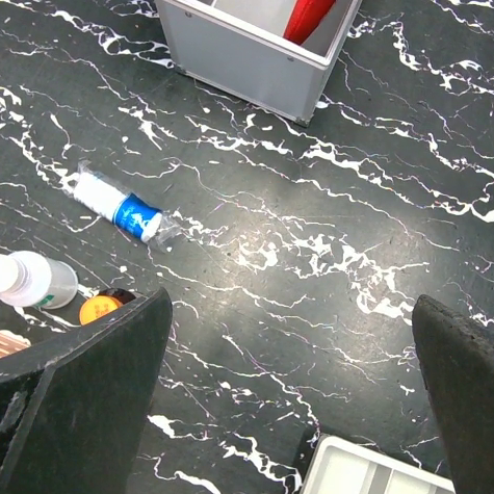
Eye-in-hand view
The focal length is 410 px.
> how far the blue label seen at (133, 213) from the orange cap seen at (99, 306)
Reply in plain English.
Between the blue label seen at (133, 213) and the orange cap seen at (99, 306), the distance is 0.112m.
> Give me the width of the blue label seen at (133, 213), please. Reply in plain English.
To fit around the blue label seen at (133, 213), the fingers should spread 0.031m.
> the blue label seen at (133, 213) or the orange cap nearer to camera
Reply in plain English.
In the depth comparison of the blue label seen at (133, 213) and the orange cap, the closer one is the orange cap.
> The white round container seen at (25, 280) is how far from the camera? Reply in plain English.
Relative to the camera, the white round container seen at (25, 280) sits at a depth of 0.314m.
